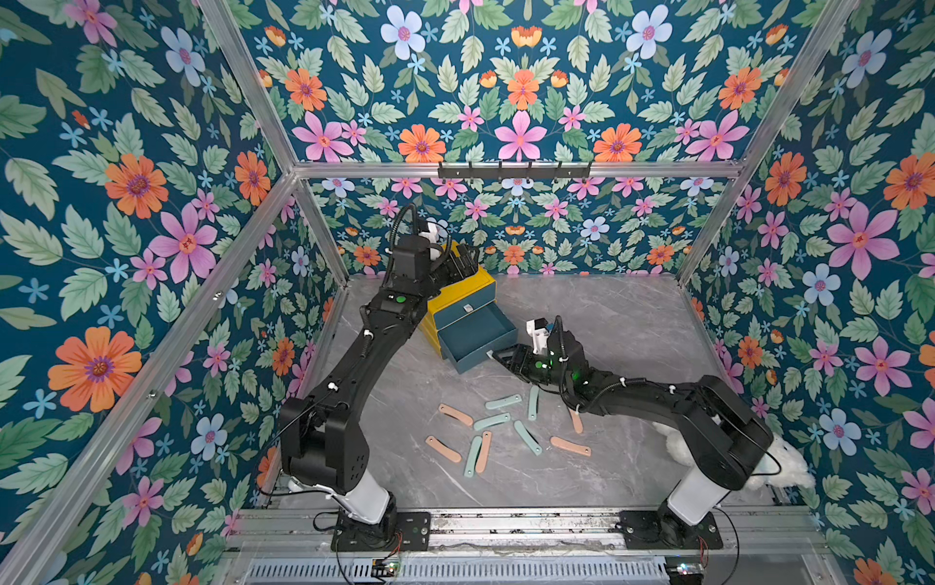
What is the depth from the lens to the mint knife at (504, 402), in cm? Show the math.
True size: about 9.6 cm
Edge pixels: (486, 406), (521, 397)
Size in pixels = sqrt((521 - 486)^2 + (406 - 397)^2) = 36 px
Focal length: about 360 px
Distance = focal length * true size / size in pixels = 360 * 9.6 / 36 = 96.0 cm
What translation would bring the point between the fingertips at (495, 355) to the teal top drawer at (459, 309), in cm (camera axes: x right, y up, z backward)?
-8.7, 11.0, -2.5
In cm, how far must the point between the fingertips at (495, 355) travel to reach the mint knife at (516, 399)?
16.1
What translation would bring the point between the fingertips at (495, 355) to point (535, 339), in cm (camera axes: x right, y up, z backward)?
9.3, 4.2, 4.7
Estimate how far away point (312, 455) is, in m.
0.46
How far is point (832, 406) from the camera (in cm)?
73.3
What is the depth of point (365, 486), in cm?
57.3
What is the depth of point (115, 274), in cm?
53.3
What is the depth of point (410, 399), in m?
0.95
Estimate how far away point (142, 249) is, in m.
0.57
